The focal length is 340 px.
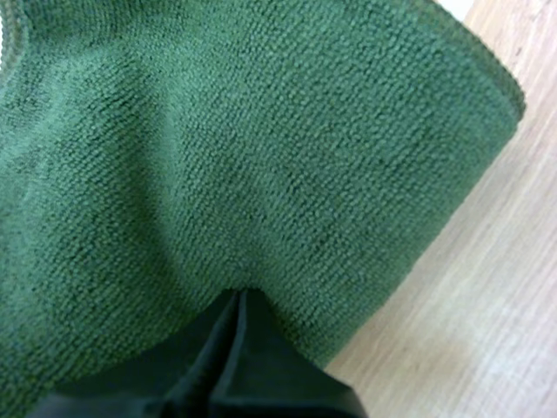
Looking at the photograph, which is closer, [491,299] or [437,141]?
[437,141]

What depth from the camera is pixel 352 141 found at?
9.3cm

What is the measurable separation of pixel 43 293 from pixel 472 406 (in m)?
0.140

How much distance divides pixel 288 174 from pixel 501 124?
5.9cm

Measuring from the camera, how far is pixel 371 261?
9.7 centimetres

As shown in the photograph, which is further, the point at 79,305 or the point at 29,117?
the point at 29,117

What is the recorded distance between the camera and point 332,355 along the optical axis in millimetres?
108

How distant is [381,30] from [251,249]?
7.1cm

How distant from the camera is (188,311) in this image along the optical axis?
10.6cm

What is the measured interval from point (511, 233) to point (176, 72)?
0.417ft

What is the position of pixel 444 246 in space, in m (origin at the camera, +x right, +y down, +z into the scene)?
(0.058, 0.012, 0.120)

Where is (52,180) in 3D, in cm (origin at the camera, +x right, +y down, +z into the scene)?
(-7.2, -1.0, 10.5)

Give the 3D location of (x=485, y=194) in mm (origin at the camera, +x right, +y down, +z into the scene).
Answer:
(72, -6, 119)

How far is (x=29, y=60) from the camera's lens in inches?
4.95

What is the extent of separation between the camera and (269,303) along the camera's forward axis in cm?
10.3

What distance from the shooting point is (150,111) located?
0.113 meters

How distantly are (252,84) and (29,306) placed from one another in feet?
0.306

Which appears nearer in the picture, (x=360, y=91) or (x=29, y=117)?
(x=360, y=91)

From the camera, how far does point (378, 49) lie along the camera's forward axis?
88 millimetres

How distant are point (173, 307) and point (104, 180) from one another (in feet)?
0.149

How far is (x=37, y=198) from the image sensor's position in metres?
0.106
